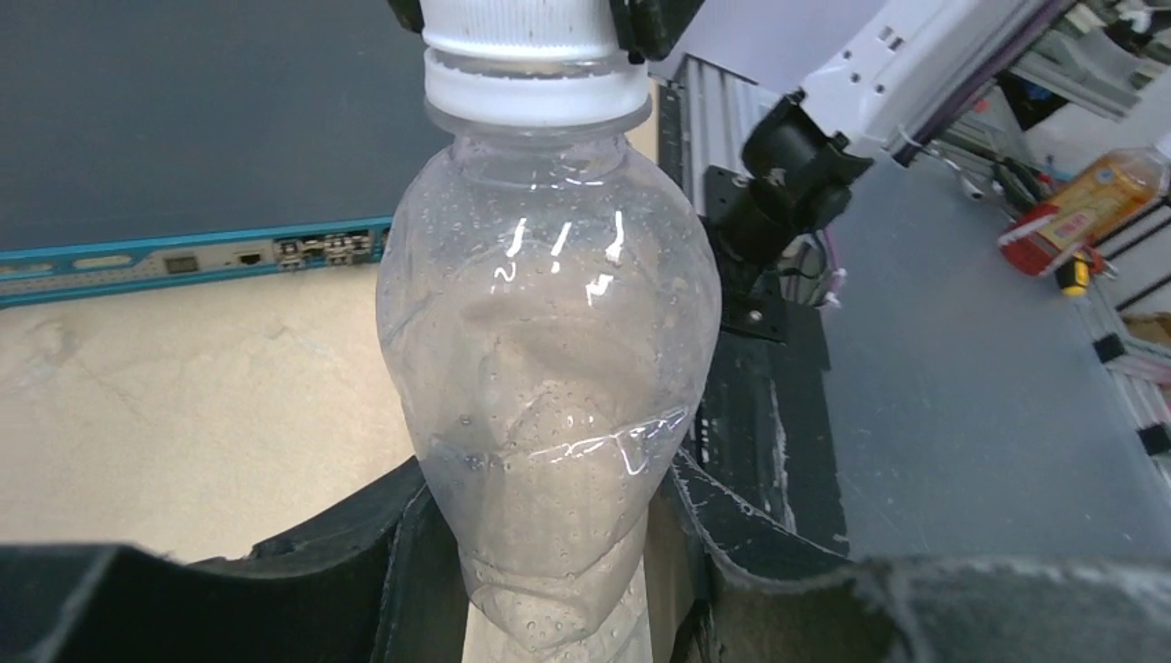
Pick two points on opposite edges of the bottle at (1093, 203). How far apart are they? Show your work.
True span ≈ 6.9 cm
Edge pixels: (1076, 177), (1110, 229)
Span in the image = sqrt((1110 - 1076)^2 + (229 - 177)^2) = 62 px
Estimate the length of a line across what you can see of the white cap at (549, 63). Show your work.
True span ≈ 2.5 cm
Edge pixels: (426, 63), (628, 63)
Span in the image = 628 - 426 = 202 px
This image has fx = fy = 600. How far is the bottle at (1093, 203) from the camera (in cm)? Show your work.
Distance from the camera = focal length * true span / span in the image = 600 * 6.9 / 62 = 66.8 cm
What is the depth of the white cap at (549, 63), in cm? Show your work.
Distance from the camera = focal length * true span / span in the image = 600 * 2.5 / 202 = 7.4 cm
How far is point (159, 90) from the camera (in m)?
0.379
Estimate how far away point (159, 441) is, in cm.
31.3
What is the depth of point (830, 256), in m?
0.581
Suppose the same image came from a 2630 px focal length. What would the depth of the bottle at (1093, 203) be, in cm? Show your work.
Distance from the camera = focal length * true span / span in the image = 2630 * 6.9 / 62 = 292.7 cm
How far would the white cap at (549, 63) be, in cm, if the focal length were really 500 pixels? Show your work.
Distance from the camera = focal length * true span / span in the image = 500 * 2.5 / 202 = 6.2 cm
